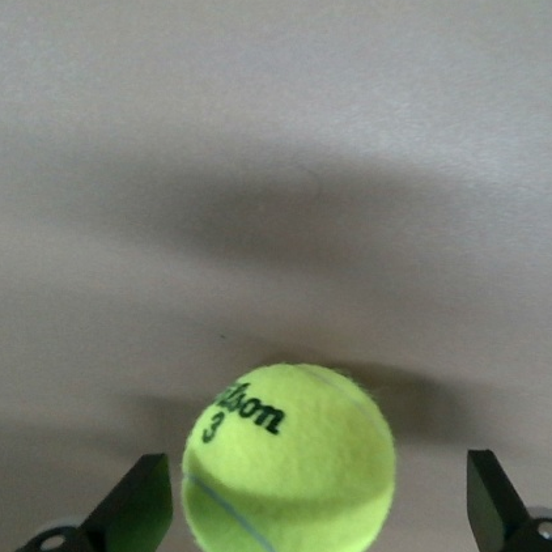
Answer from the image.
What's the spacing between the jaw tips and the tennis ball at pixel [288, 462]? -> 26 millimetres.
